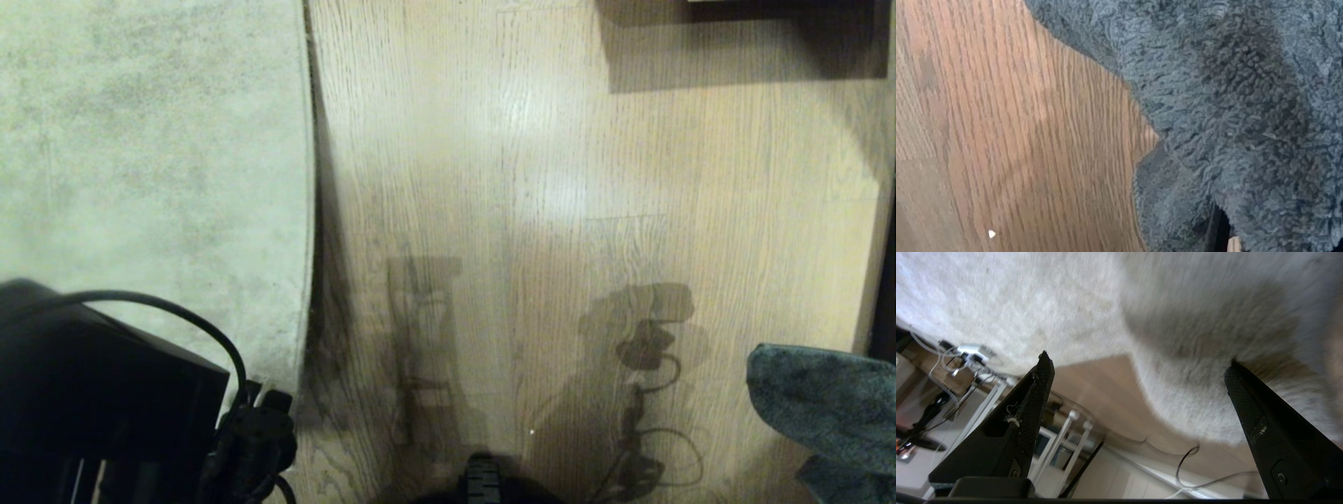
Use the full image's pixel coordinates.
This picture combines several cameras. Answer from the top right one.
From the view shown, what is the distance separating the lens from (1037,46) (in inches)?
18.32

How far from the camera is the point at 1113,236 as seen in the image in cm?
50.1

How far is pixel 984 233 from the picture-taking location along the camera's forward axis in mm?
532

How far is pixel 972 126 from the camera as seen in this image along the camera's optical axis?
50.1cm

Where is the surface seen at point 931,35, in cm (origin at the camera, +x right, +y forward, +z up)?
(-15.2, 48.4, 7.3)

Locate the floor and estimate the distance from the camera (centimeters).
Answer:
(952, 91), 49.6 centimeters

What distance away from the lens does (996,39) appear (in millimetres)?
472

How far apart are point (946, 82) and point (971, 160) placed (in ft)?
0.239

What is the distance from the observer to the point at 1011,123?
0.492 metres

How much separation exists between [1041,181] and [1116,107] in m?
0.104

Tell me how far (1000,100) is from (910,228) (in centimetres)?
16.7

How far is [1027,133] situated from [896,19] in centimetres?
13.8

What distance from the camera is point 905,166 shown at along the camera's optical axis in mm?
528

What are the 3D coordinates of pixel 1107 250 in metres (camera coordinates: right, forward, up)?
(-0.011, 0.507, -0.122)

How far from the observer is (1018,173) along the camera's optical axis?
1.657 feet

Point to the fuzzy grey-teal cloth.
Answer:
(1259, 67)
